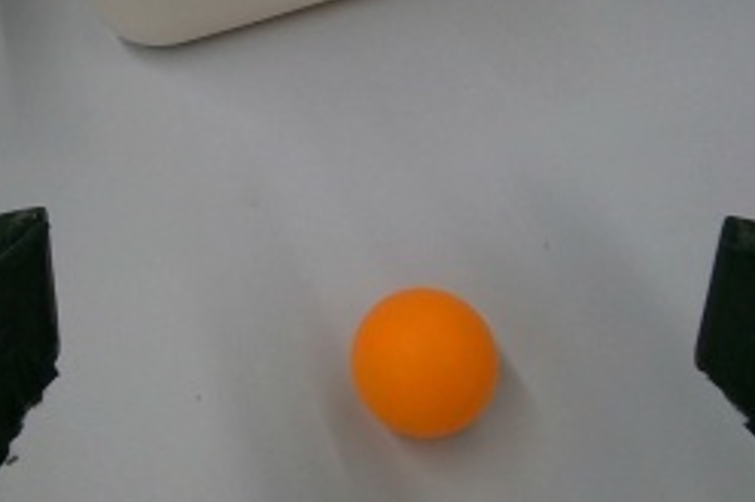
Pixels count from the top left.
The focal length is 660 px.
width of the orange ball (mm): 37
